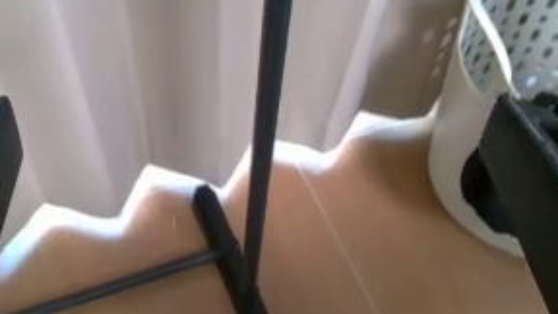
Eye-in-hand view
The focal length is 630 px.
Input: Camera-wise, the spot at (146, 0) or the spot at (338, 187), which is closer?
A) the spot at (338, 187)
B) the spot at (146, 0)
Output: B)
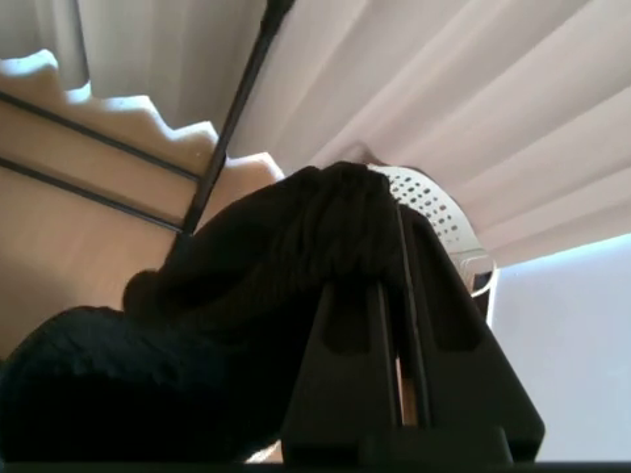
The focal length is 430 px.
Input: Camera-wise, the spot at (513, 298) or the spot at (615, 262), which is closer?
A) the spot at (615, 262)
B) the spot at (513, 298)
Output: A)
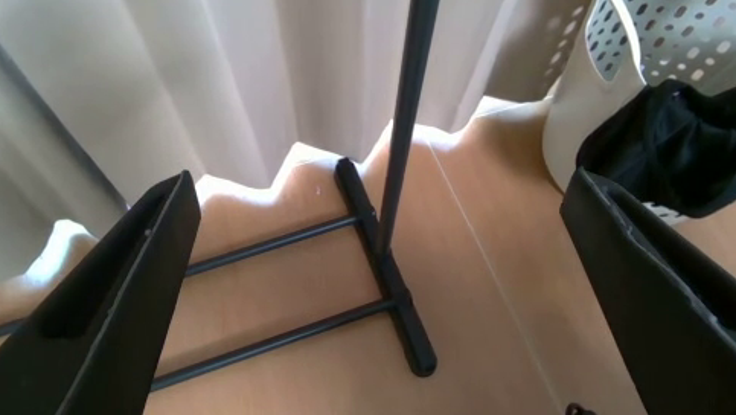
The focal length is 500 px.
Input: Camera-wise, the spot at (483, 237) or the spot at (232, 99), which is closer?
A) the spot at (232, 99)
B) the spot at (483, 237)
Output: A)
